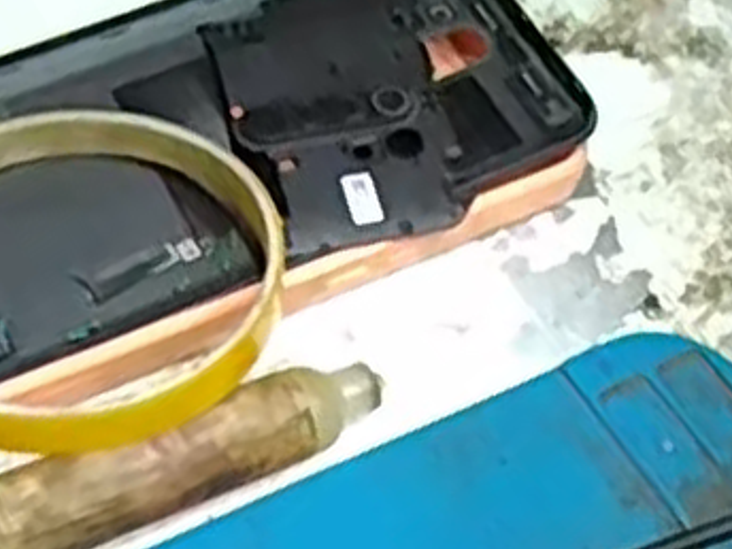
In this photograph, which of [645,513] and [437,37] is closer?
[645,513]

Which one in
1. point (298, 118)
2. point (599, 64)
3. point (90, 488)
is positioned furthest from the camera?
point (599, 64)

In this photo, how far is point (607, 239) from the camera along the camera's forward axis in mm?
324

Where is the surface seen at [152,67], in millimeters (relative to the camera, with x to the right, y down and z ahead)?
(-49, -47, 323)

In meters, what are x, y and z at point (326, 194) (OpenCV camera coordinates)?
(-0.008, -0.017, 0.303)

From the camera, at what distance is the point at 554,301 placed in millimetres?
312

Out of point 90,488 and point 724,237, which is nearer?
point 90,488

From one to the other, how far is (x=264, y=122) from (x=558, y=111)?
69 mm

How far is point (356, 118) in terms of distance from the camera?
1.023 ft

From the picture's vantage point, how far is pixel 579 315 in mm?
311

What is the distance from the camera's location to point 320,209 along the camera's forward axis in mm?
301

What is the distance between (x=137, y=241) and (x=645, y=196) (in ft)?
0.390

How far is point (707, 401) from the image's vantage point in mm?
297

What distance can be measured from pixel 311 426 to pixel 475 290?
6.0 centimetres

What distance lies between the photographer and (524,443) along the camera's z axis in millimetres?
285

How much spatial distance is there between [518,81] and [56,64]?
0.348ft

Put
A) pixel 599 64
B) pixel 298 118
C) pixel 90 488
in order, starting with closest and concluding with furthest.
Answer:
pixel 90 488, pixel 298 118, pixel 599 64

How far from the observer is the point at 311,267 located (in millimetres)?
296

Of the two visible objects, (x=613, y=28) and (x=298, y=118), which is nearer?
(x=298, y=118)

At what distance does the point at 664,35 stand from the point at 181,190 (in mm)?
140

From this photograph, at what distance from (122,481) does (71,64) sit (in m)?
0.110

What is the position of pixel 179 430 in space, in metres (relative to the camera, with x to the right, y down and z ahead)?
(-0.034, 0.028, 0.258)

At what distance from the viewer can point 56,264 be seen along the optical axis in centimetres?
29.5
